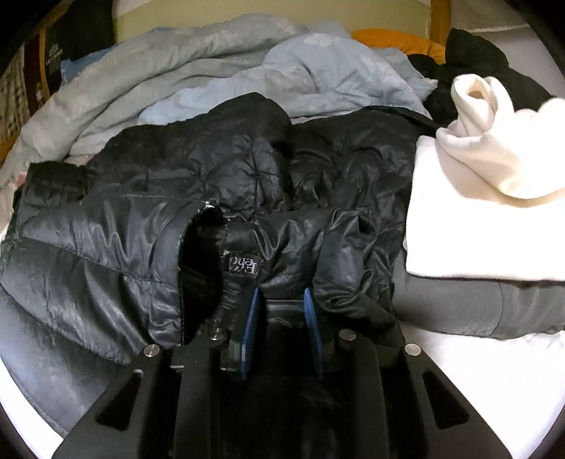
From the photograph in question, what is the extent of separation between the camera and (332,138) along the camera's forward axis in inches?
8.25

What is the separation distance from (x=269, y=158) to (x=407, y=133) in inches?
6.05

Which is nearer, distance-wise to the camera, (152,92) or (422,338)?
(422,338)

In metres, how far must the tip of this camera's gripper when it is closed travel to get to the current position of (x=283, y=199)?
0.061

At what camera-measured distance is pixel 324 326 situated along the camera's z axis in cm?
8.0

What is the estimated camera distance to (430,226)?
10.7 cm

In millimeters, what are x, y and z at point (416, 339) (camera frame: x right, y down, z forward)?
(77, 57, 97)

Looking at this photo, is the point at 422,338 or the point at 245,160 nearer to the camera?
the point at 422,338

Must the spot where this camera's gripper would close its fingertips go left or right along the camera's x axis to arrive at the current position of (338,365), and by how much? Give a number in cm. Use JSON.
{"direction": "right", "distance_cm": 1.8}

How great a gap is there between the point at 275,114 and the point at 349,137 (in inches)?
3.09

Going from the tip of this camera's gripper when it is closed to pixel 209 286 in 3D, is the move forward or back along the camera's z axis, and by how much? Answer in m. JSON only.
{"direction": "back", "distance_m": 0.023}

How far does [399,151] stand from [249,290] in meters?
0.168

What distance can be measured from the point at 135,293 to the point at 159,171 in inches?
5.03

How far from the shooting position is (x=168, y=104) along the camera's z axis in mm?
315

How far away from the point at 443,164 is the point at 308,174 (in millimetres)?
110

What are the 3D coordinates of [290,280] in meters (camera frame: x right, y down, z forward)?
(0.005, 0.022, 0.109)

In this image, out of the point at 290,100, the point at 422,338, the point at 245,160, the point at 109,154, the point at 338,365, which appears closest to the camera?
the point at 338,365

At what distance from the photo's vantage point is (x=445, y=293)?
0.091m

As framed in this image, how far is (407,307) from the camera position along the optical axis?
0.103 meters

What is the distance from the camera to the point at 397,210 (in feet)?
0.440

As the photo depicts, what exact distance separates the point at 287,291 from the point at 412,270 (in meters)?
0.071

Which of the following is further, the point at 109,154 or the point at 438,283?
the point at 109,154

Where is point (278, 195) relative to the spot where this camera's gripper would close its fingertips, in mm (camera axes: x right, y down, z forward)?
(-3, -64, 7)

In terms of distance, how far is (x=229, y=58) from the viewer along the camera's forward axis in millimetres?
401

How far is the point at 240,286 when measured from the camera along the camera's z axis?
0.362 feet

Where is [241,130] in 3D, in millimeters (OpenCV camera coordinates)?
(-34, -89, 163)

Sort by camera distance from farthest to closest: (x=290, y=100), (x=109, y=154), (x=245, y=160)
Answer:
(x=290, y=100) > (x=109, y=154) > (x=245, y=160)
